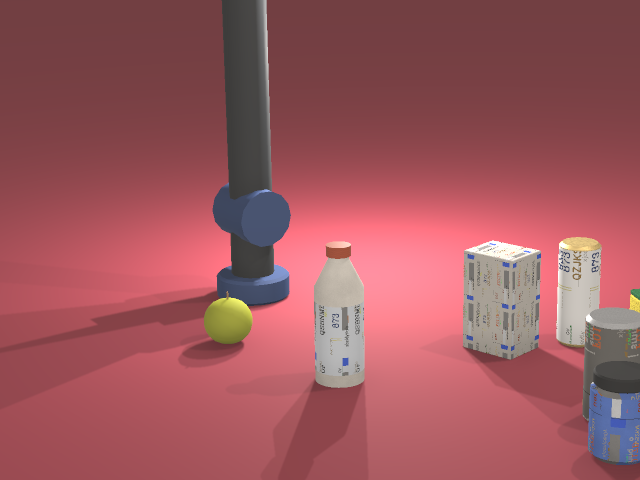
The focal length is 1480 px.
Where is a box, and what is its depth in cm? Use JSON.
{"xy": [501, 299], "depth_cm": 184.1}
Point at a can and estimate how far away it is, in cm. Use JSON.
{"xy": [577, 288], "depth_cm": 186.8}
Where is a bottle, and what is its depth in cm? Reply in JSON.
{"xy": [339, 320], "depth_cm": 174.6}
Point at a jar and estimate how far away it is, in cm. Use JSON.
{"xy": [615, 413], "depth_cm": 152.5}
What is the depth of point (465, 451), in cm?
158.4
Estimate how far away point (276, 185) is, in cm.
277.1
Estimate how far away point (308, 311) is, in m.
2.049
